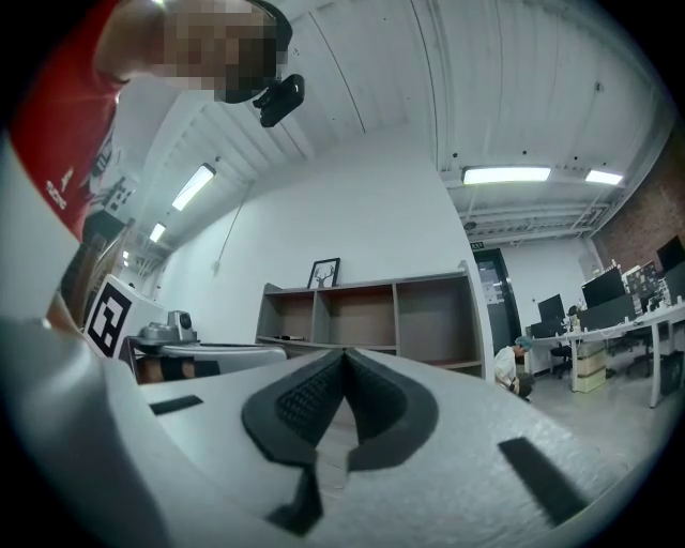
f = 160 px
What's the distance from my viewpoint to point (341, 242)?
87.6 cm
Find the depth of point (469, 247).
60.5 cm
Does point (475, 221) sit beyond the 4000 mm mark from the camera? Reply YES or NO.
NO
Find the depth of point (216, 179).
176.2 cm
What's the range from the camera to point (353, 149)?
126.0 cm
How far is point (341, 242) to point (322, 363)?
81.6 cm
